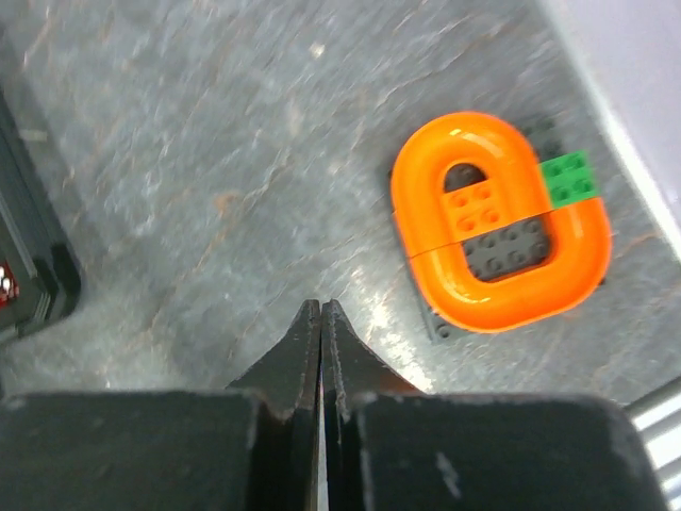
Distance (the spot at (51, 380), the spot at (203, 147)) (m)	0.20
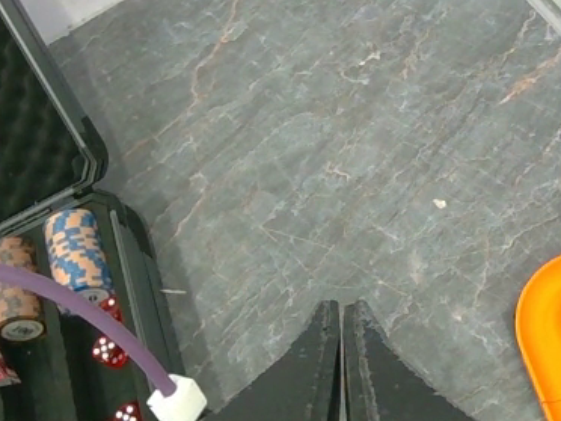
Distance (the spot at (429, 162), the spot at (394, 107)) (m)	0.06
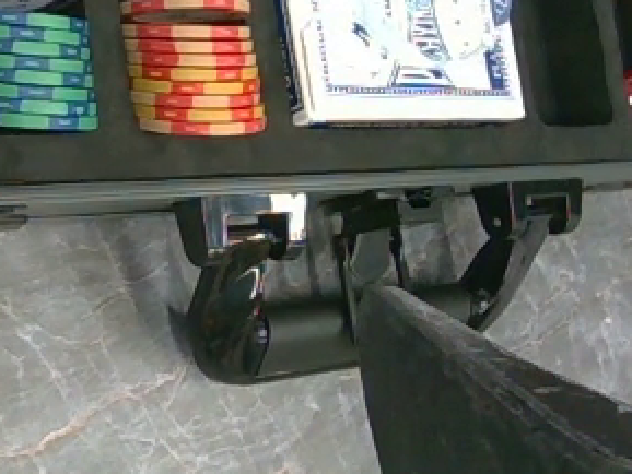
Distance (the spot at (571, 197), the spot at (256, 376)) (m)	0.13
